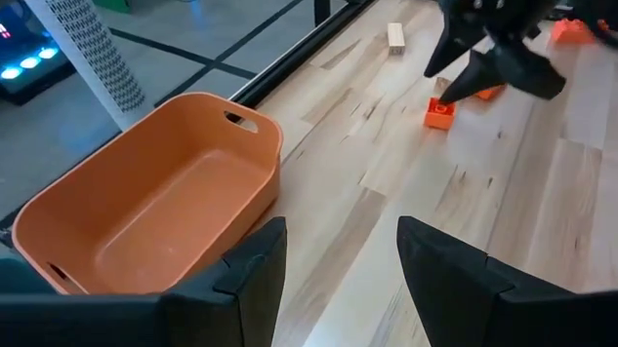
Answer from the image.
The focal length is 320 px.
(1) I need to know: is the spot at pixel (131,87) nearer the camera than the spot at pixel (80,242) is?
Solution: No
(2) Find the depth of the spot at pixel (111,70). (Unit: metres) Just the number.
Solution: 1.168
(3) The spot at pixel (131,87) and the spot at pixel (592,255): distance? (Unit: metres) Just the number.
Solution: 1.447
